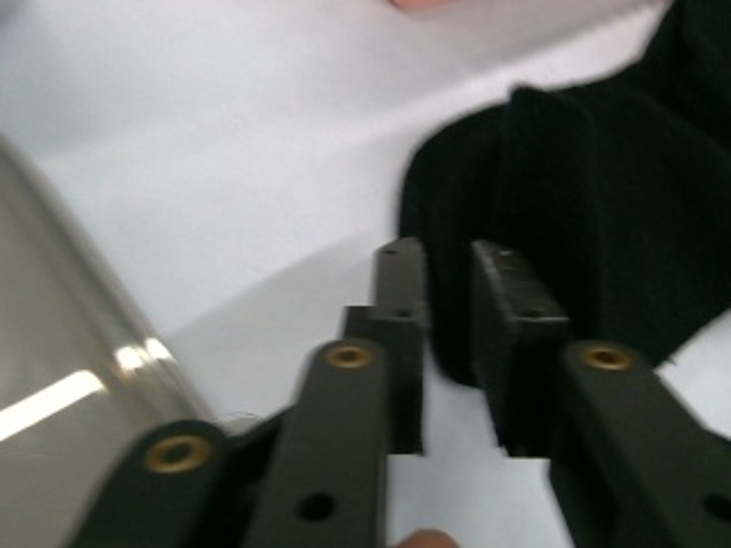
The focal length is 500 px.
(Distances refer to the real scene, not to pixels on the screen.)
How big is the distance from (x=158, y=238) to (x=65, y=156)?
0.090 feet

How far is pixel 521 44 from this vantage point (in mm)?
185

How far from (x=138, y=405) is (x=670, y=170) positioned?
18.6 centimetres

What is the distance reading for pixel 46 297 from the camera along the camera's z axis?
3.67 inches

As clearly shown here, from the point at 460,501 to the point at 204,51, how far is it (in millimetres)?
130

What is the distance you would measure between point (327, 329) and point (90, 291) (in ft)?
0.156

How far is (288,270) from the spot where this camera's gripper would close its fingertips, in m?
0.035

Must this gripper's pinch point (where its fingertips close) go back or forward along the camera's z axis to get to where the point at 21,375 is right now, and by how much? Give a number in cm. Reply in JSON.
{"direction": "back", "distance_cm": 2.3}

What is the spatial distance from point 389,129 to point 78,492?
113 mm

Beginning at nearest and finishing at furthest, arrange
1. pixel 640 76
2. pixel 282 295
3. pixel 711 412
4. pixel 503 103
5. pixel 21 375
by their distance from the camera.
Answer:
pixel 21 375
pixel 282 295
pixel 711 412
pixel 503 103
pixel 640 76

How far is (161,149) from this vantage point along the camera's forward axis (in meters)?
0.119

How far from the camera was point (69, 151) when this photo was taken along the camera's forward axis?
112 millimetres

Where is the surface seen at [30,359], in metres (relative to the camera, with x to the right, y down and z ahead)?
(-0.058, 0.015, 0.089)

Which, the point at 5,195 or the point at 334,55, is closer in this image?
the point at 5,195

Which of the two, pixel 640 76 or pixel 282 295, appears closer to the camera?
pixel 282 295

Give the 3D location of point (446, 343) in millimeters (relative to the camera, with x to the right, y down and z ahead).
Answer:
(17, 15, 103)

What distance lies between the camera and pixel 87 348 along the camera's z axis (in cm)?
9.3

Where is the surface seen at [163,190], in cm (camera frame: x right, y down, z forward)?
(-4.6, -1.9, 11.5)

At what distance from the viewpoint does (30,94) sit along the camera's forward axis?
4.54 inches

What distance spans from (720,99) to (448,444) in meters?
0.196

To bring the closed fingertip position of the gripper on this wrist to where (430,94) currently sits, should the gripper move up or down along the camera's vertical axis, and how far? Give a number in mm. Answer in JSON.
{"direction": "up", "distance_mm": 59}

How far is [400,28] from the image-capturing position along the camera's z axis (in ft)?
0.544

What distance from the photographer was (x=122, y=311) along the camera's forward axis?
0.100 m

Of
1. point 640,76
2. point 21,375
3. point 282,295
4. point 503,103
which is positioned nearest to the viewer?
point 21,375

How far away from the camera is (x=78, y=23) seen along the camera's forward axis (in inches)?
5.02

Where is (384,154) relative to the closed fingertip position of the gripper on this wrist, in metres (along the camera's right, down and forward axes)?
(-0.011, -0.036, 0.029)
